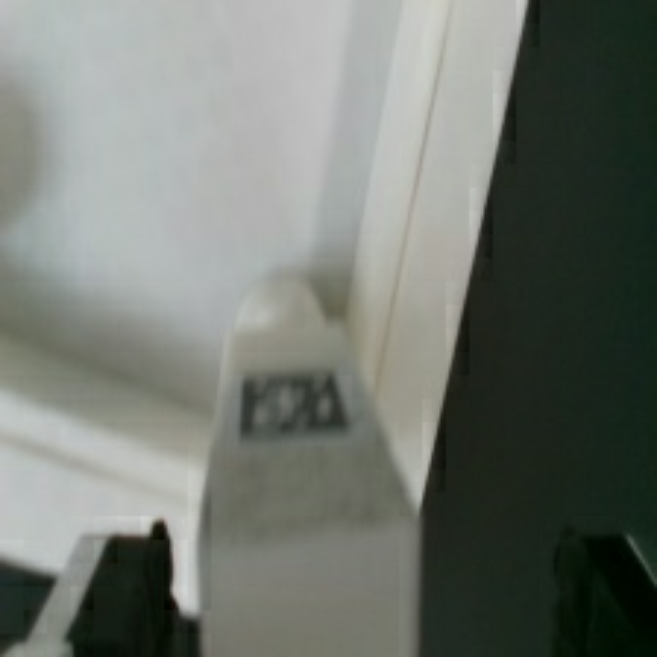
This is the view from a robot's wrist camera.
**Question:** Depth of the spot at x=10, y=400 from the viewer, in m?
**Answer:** The spot at x=10, y=400 lies at roughly 0.125 m from the camera.

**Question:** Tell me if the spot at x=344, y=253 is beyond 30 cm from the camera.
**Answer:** No.

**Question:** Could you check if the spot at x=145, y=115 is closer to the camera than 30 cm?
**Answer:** Yes.

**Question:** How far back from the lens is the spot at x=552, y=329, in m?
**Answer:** From the lens, the spot at x=552, y=329 is about 0.174 m away.

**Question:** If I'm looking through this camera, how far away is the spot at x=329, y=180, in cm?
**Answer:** From the lens, the spot at x=329, y=180 is about 15.2 cm away.

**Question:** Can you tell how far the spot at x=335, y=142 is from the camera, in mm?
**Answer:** From where the picture was taken, the spot at x=335, y=142 is about 150 mm away.

